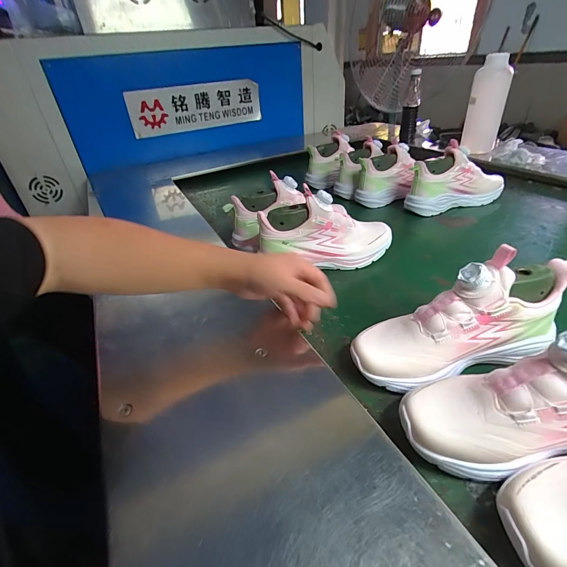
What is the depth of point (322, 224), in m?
0.533
